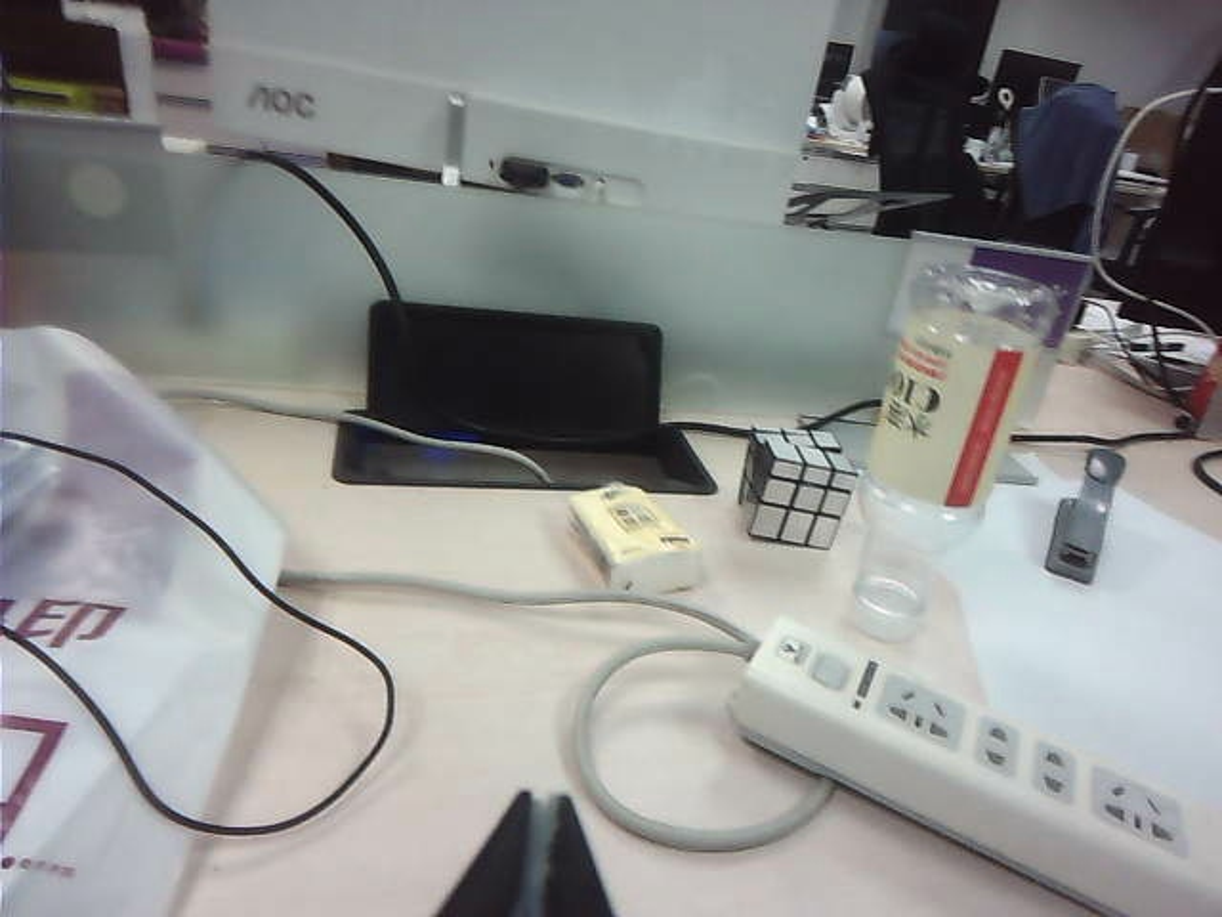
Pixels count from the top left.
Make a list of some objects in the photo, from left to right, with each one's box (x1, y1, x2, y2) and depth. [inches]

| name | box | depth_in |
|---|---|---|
| white plastic bag | [0, 329, 283, 917] | 14.8 |
| white AOC monitor | [210, 0, 836, 224] | 30.3 |
| black monitor stand | [332, 300, 716, 495] | 26.6 |
| white power strip | [729, 619, 1222, 917] | 13.3 |
| rubik's cube | [739, 430, 857, 548] | 21.7 |
| clear plastic bottle | [852, 266, 1056, 640] | 15.9 |
| white paper sheet | [941, 460, 1222, 810] | 19.7 |
| gray metal clip | [1044, 449, 1125, 585] | 22.8 |

